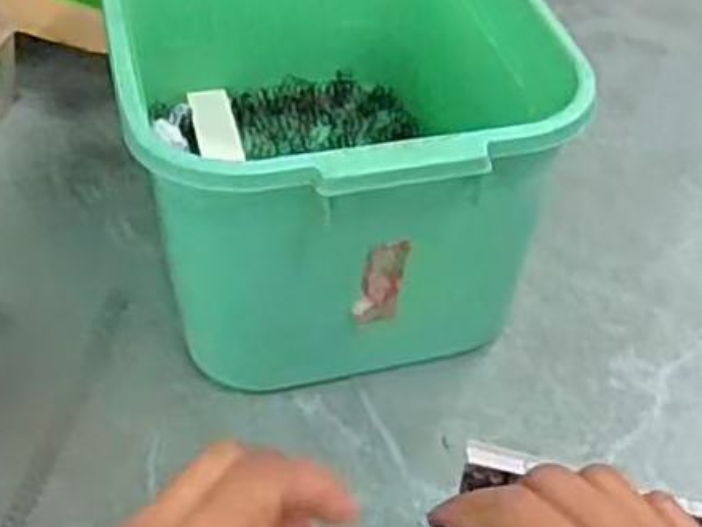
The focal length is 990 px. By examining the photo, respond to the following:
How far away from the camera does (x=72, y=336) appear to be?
60.7cm

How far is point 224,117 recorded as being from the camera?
0.755 meters

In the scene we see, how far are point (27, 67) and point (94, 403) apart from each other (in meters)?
0.336

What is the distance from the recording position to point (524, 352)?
61.9 cm

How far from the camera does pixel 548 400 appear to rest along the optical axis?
594 mm

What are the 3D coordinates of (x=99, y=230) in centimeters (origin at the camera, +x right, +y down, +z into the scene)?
(-17.1, -2.3, 68.1)

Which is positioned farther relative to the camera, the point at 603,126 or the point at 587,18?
the point at 587,18

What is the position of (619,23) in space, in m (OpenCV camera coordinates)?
(0.254, -0.227, 0.919)

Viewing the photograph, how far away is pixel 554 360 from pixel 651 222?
0.534ft

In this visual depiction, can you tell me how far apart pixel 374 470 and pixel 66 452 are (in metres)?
0.169

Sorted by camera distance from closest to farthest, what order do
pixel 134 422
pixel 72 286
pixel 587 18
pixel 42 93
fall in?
pixel 134 422, pixel 72 286, pixel 42 93, pixel 587 18

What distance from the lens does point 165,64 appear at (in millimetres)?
755

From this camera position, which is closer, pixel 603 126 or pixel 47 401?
pixel 47 401

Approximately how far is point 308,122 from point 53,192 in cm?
19.7

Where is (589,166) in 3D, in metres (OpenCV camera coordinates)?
(0.183, -0.074, 0.750)

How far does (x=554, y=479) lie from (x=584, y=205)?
43.2cm

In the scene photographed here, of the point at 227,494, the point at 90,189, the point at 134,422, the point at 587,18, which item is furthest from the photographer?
the point at 587,18

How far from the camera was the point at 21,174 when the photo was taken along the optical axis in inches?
28.44

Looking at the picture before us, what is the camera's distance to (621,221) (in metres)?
0.709

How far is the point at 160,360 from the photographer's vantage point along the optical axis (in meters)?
0.596

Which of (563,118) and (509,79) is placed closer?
(563,118)

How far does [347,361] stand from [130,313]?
145mm

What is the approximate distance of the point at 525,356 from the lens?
0.617m
